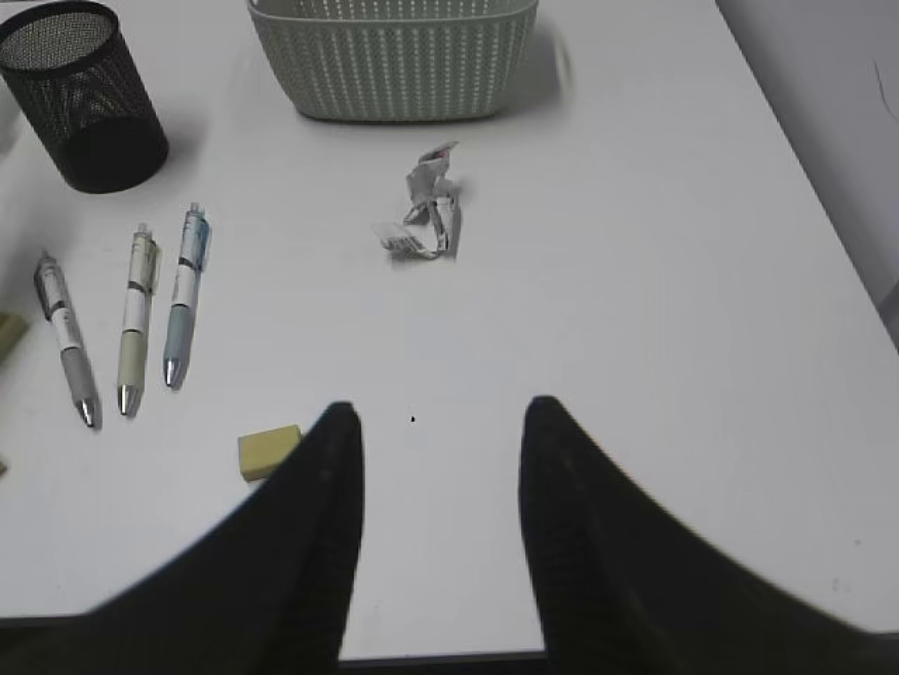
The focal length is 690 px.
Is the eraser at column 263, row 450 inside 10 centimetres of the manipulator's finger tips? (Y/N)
N
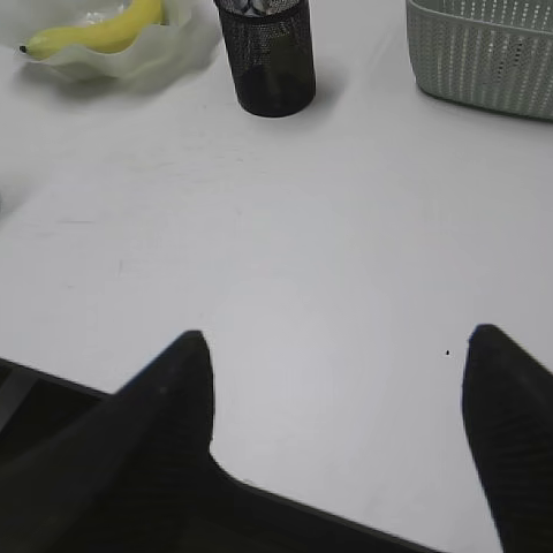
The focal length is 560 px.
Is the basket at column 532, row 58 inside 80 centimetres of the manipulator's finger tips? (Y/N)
Y
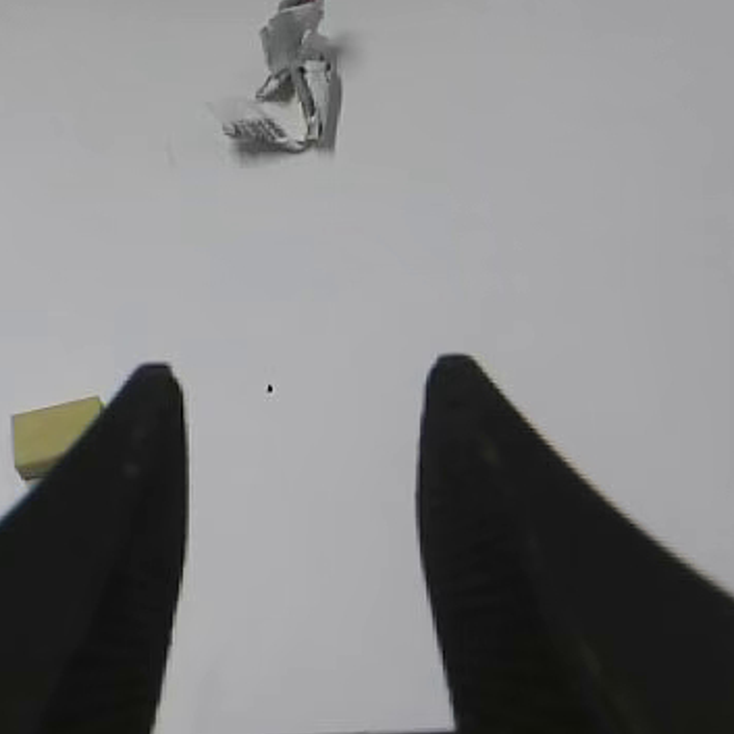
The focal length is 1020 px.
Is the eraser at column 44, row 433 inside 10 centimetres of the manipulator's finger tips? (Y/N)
N
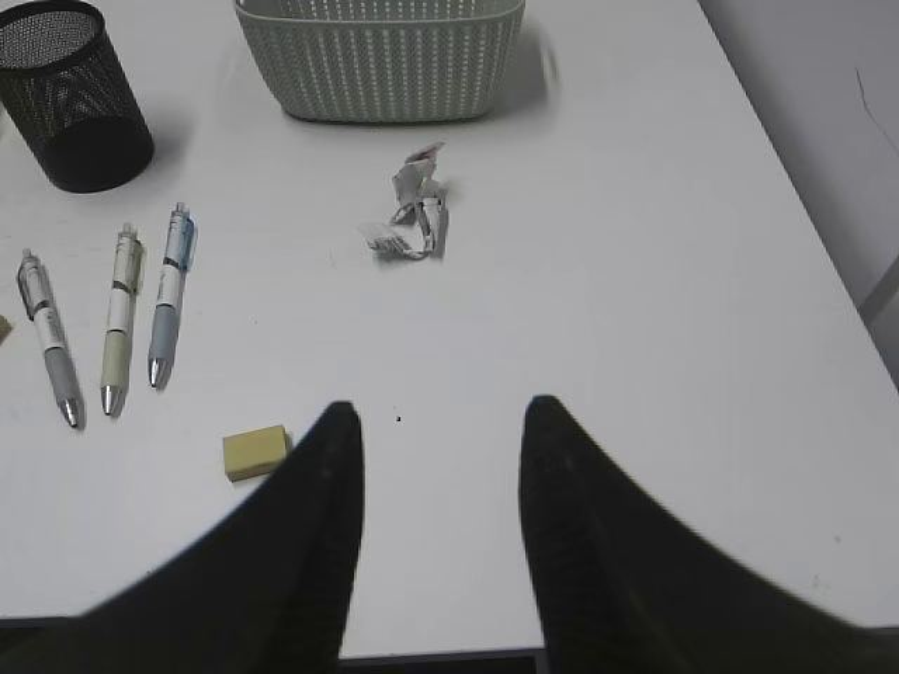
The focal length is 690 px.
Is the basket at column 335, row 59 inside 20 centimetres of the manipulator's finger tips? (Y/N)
N
